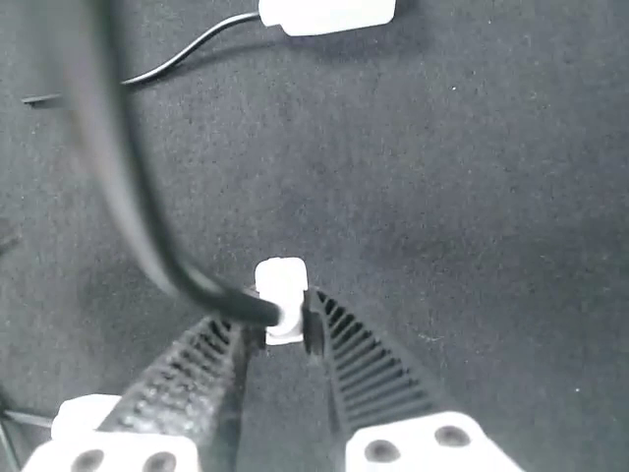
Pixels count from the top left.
Operator: So which is further, the small white plug located at (282, 294) or the surface at (87, 288)?
a. the surface at (87, 288)
b. the small white plug located at (282, 294)
Robot: a. the surface at (87, 288)
Operator: Would you say the surface at (386, 160) sits under 0.5 metres away from the camera?
a. Yes
b. No
Robot: a. Yes
Operator: does the camera sit more than 0.09 metres from the surface at (358, 27)
a. No
b. Yes
Robot: b. Yes
Operator: Could you estimate how far the surface at (572, 456) is from the camera?
a. 0.263 metres
b. 0.424 metres
c. 0.164 metres
d. 0.682 metres
Robot: c. 0.164 metres
Operator: What's the z-distance of the surface at (422, 418) from the camera?
a. 0.079 metres
b. 0.017 metres
c. 0.037 metres
Robot: a. 0.079 metres
Operator: Quick one: depth of the surface at (335, 313)?
a. 0.474 metres
b. 0.113 metres
c. 0.232 metres
Robot: b. 0.113 metres
